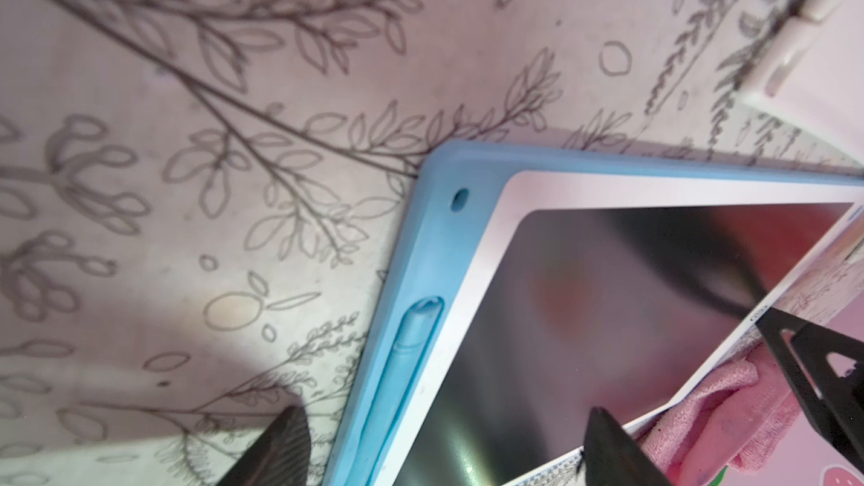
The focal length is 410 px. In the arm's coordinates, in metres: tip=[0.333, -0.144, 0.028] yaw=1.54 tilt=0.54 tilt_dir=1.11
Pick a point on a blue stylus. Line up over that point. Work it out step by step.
Blue stylus: at (408, 367)
Spot straight below the gripper: (433, 373)
Error right in the picture ≈ -0.006 m
Error up in the picture ≈ 0.006 m
Picture right, in the arm's axes = (cos(yaw), sin(yaw)) = (cos(1.54), sin(1.54)) = (0.031, 1.000)
Picture up, in the arm's axes = (-sin(yaw), cos(yaw)) = (-1.000, 0.031)
Move = error right * picture right + error up * picture up = -0.006 * (0.031, 1.000) + 0.006 * (-1.000, 0.031) = (-0.006, -0.006) m
Target = tip + move = (0.333, -0.144) + (-0.006, -0.006) = (0.327, -0.150) m
Distance to move = sqrt((-0.006)^2 + (-0.006)^2) = 0.008 m
Lined up to begin with (within 0.02 m)? 0.008 < 0.02, so yes
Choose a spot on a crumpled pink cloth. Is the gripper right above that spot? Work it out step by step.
Crumpled pink cloth: at (723, 407)
Spot straight below the gripper: (433, 373)
Error right in the picture ≈ 0.257 m
Error up in the picture ≈ -0.258 m
Picture right, in the arm's axes = (cos(yaw), sin(yaw)) = (cos(1.54), sin(1.54)) = (0.031, 1.000)
Picture up, in the arm's axes = (-sin(yaw), cos(yaw)) = (-1.000, 0.031)
Move = error right * picture right + error up * picture up = 0.257 * (0.031, 1.000) + (-0.258) * (-1.000, 0.031) = (0.266, 0.249) m
Target = tip + move = (0.333, -0.144) + (0.266, 0.249) = (0.599, 0.105) m
Distance to move = sqrt(0.266^2 + 0.249^2) = 0.364 m
Lined up (within 0.02 m)? 0.364 >= 0.02, so no
